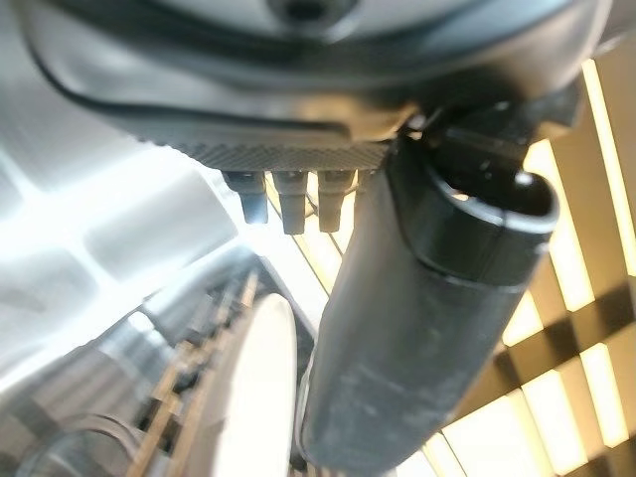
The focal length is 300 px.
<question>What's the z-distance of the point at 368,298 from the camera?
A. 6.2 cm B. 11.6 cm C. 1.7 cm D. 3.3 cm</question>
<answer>A</answer>
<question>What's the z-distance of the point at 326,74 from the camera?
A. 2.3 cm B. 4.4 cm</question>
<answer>B</answer>
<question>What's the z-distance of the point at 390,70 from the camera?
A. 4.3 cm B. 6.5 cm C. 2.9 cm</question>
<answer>A</answer>
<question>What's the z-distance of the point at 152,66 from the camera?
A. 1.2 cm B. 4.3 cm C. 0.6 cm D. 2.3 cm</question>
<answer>B</answer>
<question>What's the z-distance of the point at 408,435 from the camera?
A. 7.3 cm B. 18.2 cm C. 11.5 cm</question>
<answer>A</answer>
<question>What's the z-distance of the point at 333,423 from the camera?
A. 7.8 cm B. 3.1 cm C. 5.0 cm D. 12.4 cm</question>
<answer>A</answer>
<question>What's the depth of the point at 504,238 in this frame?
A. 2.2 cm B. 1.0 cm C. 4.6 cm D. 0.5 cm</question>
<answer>C</answer>
